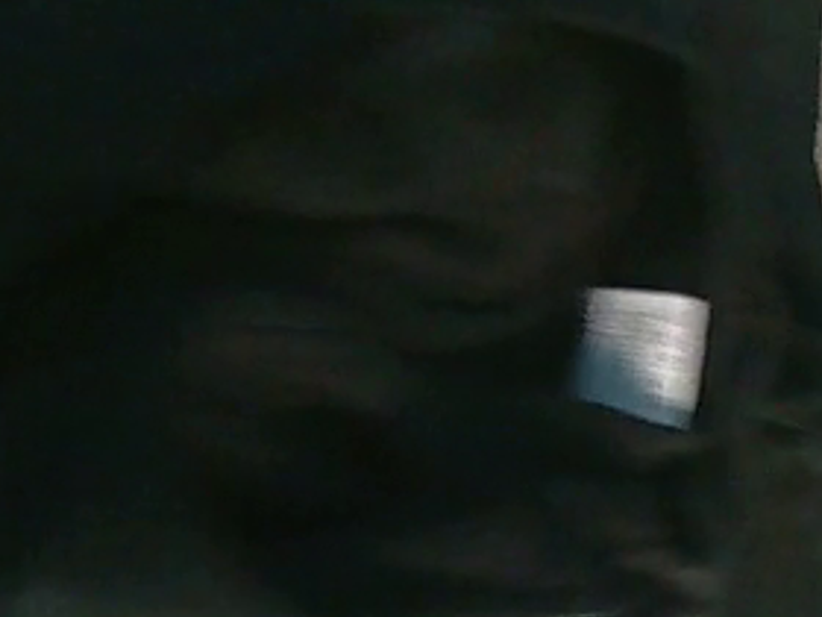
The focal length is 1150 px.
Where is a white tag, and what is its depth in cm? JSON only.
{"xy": [647, 339], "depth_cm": 21.9}
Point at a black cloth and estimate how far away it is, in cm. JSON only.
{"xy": [104, 427], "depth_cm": 16.9}
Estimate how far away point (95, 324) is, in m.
0.180
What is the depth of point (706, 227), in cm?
21.5
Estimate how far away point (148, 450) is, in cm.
16.9
